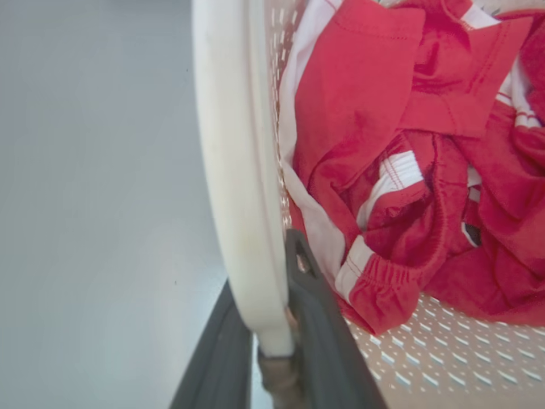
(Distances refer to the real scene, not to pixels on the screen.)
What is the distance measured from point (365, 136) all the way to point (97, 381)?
0.721 feet

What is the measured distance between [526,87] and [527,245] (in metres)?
0.100

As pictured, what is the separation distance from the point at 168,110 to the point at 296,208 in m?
0.103

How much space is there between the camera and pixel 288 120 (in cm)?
13.5

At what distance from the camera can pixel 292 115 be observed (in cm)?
13.4

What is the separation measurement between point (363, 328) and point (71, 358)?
182 mm

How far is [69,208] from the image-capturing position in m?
0.186

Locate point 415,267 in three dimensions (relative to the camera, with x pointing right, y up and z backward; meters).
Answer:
(0.073, -0.032, -0.139)

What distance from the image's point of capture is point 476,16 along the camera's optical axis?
16.3 cm

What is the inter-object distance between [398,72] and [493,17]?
0.085 m

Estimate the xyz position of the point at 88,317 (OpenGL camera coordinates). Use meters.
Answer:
(-0.118, -0.072, -0.177)

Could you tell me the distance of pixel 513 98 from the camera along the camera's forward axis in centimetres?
16.7

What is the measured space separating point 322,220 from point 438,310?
8.7cm

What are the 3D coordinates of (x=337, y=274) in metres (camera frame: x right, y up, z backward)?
(0.037, -0.040, -0.158)

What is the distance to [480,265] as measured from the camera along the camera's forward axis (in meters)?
0.165

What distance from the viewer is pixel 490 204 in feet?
0.518

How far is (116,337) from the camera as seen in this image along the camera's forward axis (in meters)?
0.174

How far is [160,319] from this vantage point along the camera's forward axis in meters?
0.173
